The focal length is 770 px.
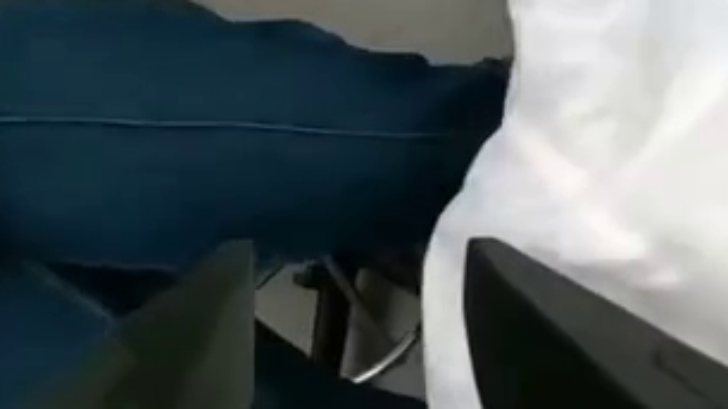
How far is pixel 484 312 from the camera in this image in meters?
0.098

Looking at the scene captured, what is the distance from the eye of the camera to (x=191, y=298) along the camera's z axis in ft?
0.269

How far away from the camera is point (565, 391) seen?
7.9 cm

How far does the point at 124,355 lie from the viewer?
0.069 meters

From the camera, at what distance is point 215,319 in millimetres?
77

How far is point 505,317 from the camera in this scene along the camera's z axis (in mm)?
91

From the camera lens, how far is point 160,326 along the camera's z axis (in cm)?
7.4

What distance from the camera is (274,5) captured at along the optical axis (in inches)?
52.76

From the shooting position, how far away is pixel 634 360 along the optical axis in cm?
7.4
